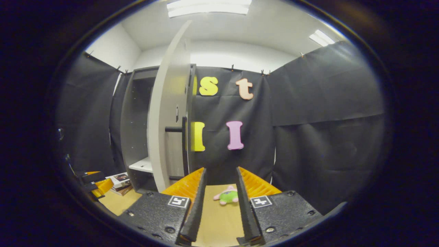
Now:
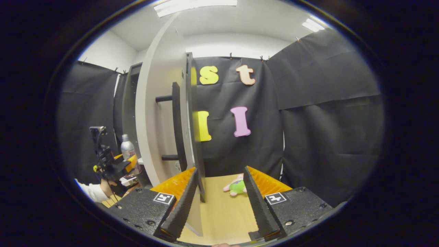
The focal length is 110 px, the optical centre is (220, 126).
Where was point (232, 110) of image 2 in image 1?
[227, 124]
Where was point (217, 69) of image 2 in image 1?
[217, 80]
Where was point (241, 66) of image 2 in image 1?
[241, 79]
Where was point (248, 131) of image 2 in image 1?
[241, 145]
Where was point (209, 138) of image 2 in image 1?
[203, 148]
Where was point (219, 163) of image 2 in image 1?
[210, 173]
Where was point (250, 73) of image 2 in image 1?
[249, 87]
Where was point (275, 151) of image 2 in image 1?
[266, 164]
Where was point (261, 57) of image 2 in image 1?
[262, 71]
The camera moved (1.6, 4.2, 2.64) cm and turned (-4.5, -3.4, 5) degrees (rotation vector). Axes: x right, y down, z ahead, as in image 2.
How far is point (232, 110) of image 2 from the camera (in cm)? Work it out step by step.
Same point in image 1: (227, 124)
Lens distortion: small
Corrected for the turn = (227, 124) rotated by (4.5, 3.4, -5) degrees = (233, 114)
Disparity in y = 114 - 110 = 4 px, too small to triangulate
Depth ~ 92.7 cm
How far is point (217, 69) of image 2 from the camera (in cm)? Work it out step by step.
Same point in image 1: (217, 80)
Lens distortion: too large to triangulate
Depth ~ 95.6 cm
